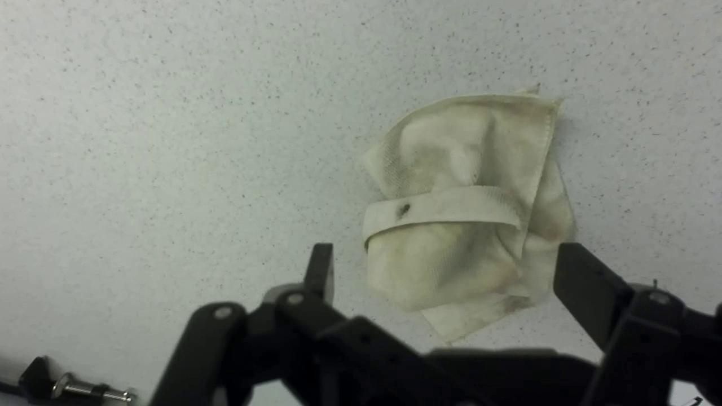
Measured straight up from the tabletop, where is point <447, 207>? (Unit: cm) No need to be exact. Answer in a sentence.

Point <447, 207> is 3 cm above the tabletop.

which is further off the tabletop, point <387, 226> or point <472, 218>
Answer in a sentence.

Of point <387, 226> and point <472, 218>, point <472, 218> is higher.

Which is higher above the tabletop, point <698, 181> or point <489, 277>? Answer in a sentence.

The one that's higher is point <489, 277>.

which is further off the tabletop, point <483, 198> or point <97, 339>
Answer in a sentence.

The one that's higher is point <483, 198>.

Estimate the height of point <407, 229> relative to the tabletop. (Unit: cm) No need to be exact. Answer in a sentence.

Measured up from the tabletop, point <407, 229> is at 3 cm.

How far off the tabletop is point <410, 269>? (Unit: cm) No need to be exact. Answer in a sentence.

Point <410, 269> is 4 cm above the tabletop.

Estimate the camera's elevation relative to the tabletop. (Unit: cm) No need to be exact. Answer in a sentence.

The camera is 31 cm above the tabletop.

